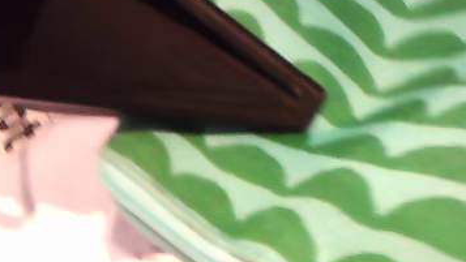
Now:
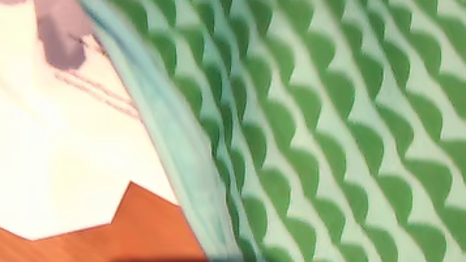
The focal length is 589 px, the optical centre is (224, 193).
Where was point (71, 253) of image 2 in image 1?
out of view
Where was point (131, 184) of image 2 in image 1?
out of view
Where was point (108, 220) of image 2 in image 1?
out of view
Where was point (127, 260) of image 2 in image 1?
out of view
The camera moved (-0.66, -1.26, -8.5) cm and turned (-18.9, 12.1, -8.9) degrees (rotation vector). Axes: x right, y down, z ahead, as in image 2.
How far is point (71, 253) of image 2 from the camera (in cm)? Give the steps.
Same point in image 1: out of view, so can't triangulate
Depth: about 26.9 cm
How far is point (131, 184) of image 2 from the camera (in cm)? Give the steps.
Same point in image 1: out of view, so can't triangulate
Depth: about 27.6 cm
